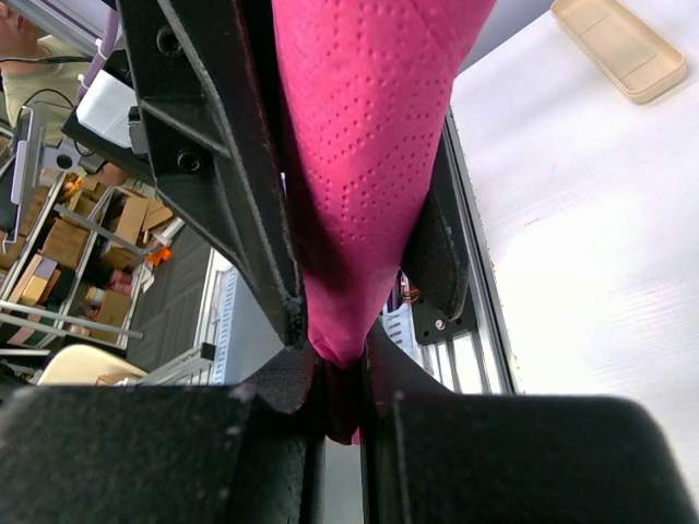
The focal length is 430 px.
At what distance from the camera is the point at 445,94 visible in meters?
0.067

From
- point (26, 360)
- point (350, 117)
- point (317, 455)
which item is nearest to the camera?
point (350, 117)

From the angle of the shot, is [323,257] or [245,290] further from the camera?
[245,290]

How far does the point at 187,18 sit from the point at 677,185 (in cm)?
41.3

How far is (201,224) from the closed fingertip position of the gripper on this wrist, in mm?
63

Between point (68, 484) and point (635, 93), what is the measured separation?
494 millimetres

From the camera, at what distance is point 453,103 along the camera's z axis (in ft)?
1.954

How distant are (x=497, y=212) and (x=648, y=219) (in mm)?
145

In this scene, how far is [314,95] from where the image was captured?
0.217 feet

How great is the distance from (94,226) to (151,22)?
3913 mm

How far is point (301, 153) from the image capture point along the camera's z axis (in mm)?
74

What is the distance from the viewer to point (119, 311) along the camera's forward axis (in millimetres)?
3479

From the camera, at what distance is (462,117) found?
0.571 meters

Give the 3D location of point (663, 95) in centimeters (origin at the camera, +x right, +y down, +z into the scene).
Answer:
(29.0, -15.4, 39.3)

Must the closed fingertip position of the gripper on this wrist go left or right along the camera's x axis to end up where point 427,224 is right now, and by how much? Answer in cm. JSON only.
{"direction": "right", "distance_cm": 1.7}

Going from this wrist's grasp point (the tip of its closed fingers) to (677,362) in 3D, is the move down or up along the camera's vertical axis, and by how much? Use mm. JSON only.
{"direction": "down", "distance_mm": 56}

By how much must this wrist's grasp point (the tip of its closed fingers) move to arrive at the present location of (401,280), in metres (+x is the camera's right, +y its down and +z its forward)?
(0.064, 0.005, 0.376)

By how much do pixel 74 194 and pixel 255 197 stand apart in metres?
4.167

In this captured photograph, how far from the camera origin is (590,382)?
0.341 meters

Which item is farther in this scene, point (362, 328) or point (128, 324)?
point (128, 324)

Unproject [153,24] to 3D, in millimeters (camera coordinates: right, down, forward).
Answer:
(-47, -56, 101)

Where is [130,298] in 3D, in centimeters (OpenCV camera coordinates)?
(-186.0, 31.2, 358.3)

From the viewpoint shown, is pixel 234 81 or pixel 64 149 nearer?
pixel 234 81

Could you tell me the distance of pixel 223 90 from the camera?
0.074 m

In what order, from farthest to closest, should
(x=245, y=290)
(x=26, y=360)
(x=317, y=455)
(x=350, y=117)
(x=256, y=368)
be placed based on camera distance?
(x=26, y=360) > (x=245, y=290) > (x=256, y=368) > (x=317, y=455) > (x=350, y=117)

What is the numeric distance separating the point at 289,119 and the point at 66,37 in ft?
2.165

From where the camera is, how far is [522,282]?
1.367 feet
